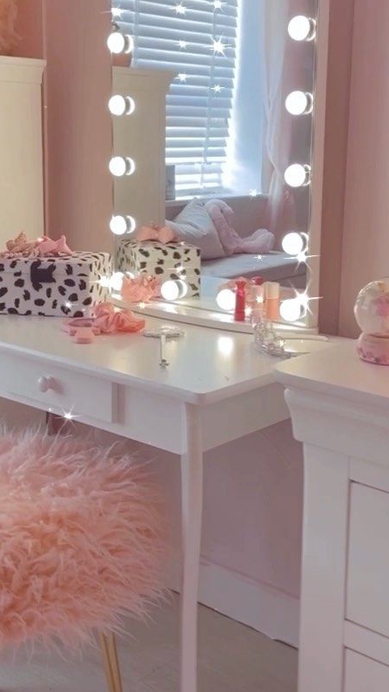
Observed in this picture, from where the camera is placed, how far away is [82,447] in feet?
5.78

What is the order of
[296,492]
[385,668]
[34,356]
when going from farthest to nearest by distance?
[296,492] → [34,356] → [385,668]

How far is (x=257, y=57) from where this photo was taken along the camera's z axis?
171 cm

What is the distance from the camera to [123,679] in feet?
6.33

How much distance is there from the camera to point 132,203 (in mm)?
2029

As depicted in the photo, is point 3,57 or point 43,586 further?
point 3,57

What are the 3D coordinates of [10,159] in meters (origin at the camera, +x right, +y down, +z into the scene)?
(-0.47, -0.48, 2.15)

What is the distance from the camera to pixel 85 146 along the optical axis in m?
2.19

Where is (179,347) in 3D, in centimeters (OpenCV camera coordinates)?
(-3, 0, 165)

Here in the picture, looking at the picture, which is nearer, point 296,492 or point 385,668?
point 385,668

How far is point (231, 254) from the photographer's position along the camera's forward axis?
6.07 ft

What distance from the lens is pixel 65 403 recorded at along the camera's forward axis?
1.61 metres

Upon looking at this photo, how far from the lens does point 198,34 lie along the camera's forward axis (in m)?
1.79

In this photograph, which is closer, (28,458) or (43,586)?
(43,586)

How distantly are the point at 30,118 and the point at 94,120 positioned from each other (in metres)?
0.17

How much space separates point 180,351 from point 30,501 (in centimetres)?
38

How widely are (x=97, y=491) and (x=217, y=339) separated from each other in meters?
0.39

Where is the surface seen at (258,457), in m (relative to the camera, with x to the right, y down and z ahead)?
(0.15, 0.26, 2.00)

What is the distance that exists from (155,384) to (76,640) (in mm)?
433

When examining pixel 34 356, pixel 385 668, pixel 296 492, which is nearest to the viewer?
pixel 385 668

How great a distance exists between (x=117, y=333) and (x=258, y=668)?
33.2 inches

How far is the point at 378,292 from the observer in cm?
131

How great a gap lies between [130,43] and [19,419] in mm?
1014
